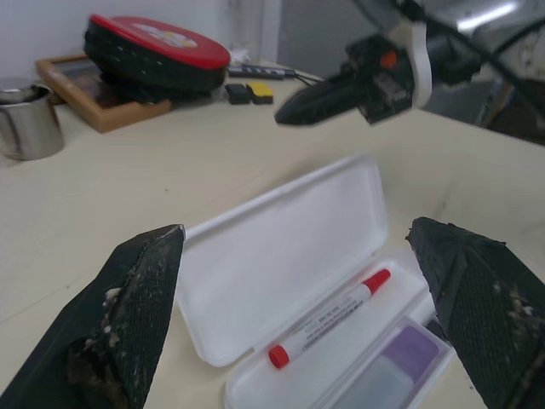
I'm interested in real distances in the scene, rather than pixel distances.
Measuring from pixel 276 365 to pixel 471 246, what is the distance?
0.190 metres

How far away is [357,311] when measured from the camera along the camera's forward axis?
27.1 centimetres

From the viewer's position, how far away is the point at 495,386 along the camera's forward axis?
66mm

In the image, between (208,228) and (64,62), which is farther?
(64,62)

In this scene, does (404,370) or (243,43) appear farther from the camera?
(243,43)

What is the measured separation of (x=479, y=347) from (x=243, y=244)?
17.3cm

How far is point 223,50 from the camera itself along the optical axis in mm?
605

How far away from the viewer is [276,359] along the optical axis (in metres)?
0.230

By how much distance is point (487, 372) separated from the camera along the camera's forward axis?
0.068 meters

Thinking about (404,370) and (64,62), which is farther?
(64,62)

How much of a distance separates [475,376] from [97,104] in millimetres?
563

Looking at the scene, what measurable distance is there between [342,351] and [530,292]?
0.203 metres

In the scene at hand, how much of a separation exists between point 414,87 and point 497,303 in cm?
21.9

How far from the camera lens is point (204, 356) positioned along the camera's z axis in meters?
0.221

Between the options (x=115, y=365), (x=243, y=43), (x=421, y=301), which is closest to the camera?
(x=115, y=365)

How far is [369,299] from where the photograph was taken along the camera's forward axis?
0.281 metres

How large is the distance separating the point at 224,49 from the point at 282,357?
21.91 inches

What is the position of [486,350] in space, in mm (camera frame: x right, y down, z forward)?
(44, 30, 68)

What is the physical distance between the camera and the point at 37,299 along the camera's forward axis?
26.8cm

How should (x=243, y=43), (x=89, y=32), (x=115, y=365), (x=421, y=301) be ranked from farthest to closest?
(x=243, y=43) > (x=89, y=32) > (x=421, y=301) > (x=115, y=365)

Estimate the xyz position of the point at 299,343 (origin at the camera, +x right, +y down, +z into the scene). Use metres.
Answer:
(0.019, 0.101, 0.245)

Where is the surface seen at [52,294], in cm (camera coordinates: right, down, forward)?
(-18.1, 7.3, 27.2)

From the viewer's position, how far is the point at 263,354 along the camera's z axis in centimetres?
23.8
